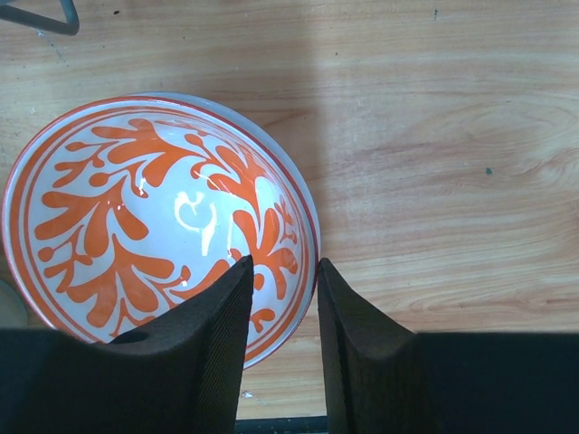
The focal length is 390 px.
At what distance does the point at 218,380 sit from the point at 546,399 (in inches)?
2.64

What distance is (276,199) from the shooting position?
16.2 centimetres

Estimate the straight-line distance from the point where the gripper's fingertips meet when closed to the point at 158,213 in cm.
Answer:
7.0

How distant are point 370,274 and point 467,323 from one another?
0.066 m

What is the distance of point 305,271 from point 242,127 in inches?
2.28

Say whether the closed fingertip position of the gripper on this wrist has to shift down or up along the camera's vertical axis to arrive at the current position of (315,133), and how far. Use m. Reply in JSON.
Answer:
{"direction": "up", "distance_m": 0.061}

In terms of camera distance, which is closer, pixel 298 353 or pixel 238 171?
pixel 238 171

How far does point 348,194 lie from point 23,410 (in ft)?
0.599

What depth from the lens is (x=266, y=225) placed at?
177 millimetres

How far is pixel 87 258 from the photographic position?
16.9 cm

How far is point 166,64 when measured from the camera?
0.620 ft

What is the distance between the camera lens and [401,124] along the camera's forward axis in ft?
0.632

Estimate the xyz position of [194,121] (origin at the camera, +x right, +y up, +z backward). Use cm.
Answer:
(-3.6, 3.6, -14.7)

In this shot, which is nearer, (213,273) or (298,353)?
(213,273)

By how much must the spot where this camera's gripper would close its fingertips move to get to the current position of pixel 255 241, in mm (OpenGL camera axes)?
(-14, 7, -33)

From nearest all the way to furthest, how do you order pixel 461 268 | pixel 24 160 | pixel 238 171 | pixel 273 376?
pixel 24 160 < pixel 238 171 < pixel 461 268 < pixel 273 376

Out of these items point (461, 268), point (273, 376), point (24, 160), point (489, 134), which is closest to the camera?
point (24, 160)

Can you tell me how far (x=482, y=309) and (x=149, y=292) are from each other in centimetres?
18.1

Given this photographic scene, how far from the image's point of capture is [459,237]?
209mm

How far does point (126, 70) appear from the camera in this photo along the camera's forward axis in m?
0.190

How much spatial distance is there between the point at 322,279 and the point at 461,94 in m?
0.127

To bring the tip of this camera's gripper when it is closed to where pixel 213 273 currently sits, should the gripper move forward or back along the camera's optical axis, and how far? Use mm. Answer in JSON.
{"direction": "forward", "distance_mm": 40}

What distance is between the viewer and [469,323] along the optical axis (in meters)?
0.224

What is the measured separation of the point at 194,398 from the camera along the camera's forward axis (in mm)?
66

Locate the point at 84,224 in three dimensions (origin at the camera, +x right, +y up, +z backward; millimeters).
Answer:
(-88, -3, -168)

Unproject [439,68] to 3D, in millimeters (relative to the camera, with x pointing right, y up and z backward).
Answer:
(72, 72, -184)

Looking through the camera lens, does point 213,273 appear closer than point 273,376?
Yes
